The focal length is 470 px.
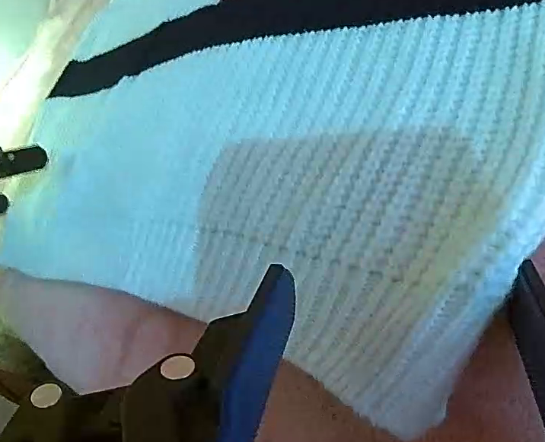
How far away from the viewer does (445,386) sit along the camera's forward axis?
0.134 m

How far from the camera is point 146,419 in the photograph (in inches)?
2.95

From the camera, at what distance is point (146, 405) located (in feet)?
0.257

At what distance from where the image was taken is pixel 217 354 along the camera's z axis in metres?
0.093

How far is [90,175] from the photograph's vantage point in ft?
1.019

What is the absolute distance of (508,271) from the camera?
12.3 centimetres

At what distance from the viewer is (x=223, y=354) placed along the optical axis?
92 millimetres

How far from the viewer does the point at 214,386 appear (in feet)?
0.276

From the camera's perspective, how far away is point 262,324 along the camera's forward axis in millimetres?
102
